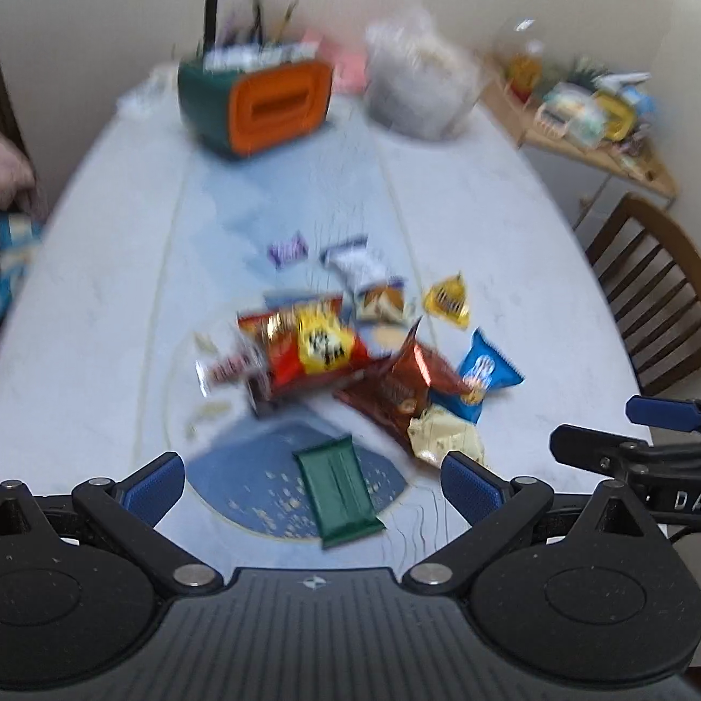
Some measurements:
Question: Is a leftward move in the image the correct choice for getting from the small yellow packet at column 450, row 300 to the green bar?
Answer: yes

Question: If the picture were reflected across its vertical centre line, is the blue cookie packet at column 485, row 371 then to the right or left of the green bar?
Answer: left

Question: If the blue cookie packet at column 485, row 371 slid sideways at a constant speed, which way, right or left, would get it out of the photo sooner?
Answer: right

